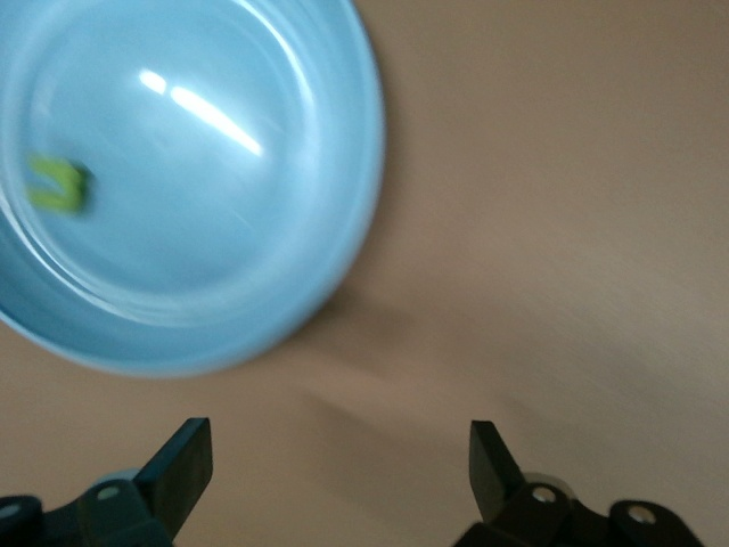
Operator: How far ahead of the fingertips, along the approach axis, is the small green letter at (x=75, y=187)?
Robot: about 3.3 centimeters
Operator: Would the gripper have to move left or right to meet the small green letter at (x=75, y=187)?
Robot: left
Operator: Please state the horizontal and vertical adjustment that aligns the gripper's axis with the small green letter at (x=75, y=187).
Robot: left: 11.6 centimeters; up: 9.9 centimeters
